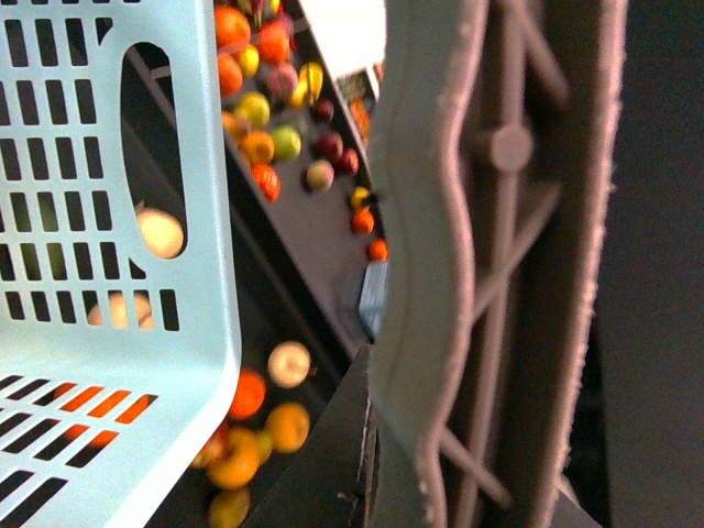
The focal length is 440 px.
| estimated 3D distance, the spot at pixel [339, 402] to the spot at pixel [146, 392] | 193 mm |
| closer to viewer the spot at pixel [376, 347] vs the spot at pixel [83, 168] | the spot at pixel [376, 347] |
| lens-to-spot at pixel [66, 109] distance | 232 mm |
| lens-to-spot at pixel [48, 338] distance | 264 mm |
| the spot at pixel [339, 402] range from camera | 79 mm |
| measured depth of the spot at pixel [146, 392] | 233 mm |
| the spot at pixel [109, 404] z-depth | 227 mm |
